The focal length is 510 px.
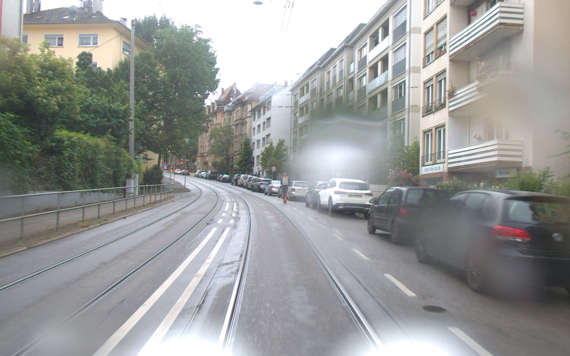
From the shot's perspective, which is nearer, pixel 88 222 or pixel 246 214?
pixel 88 222

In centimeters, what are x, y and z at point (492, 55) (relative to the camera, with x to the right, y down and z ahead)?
(985, -556, 2388)

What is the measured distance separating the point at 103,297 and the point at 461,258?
17.6 feet

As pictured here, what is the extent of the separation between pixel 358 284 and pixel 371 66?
42.2 metres

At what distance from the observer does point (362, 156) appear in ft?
139

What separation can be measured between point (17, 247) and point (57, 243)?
3.47 feet

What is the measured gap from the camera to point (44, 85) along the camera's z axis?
57.3 feet

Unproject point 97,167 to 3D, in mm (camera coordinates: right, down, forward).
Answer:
(-9027, -471, 24555)

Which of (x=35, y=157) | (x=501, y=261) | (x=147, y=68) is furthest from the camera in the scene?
(x=147, y=68)

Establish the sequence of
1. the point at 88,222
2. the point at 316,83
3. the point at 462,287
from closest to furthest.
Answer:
1. the point at 462,287
2. the point at 88,222
3. the point at 316,83

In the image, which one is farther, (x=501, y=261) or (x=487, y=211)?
(x=487, y=211)

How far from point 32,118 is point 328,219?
1102 cm

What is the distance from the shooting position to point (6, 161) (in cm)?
1517

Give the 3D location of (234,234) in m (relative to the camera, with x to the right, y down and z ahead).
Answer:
(-1.32, 1.41, 13.35)

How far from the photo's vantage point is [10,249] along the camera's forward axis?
32.4ft

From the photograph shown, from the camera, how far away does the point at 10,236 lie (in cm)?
1189

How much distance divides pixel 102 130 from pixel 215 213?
10.4 m

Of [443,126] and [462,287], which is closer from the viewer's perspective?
[462,287]

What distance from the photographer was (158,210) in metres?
22.4

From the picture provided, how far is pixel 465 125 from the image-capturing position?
2593cm

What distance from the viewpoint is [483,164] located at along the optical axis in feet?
72.4

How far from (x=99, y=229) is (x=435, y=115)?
19583mm

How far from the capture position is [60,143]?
20550mm
